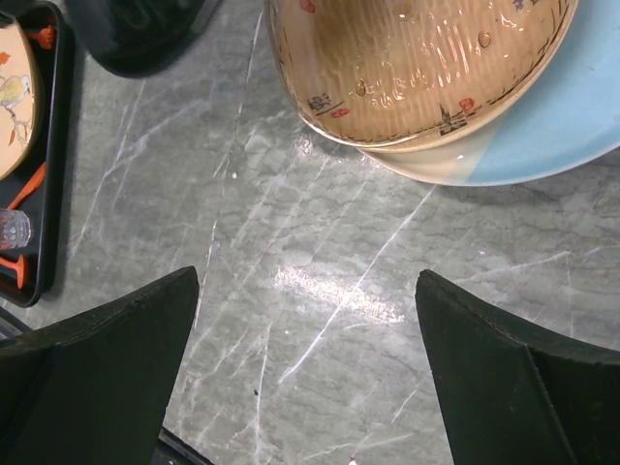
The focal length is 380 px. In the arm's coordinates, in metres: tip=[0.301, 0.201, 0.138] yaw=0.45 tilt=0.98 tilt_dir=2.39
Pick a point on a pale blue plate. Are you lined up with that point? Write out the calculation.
Pale blue plate: pixel (563, 125)
Spot straight below the gripper: (399, 258)
Offset right in the image ≈ 0.093 m
Offset up in the image ≈ 0.068 m
Image right, in the arm's axes = (cos(yaw), sin(yaw)) = (cos(0.45), sin(0.45)) = (0.900, 0.435)
Image up, in the arm's axes = (-sin(yaw), cos(yaw)) = (-0.435, 0.900)
Move = offset right × image right + offset up × image up = 0.093 × (0.900, 0.435) + 0.068 × (-0.435, 0.900) = (0.054, 0.102) m
New position = tip + move = (0.301, 0.201) + (0.054, 0.102) = (0.355, 0.303) m
Length of the move = √(0.054² + 0.102²) = 0.115 m
Lined up (within 0.02 m)? 0.115 ≥ 0.02, so no
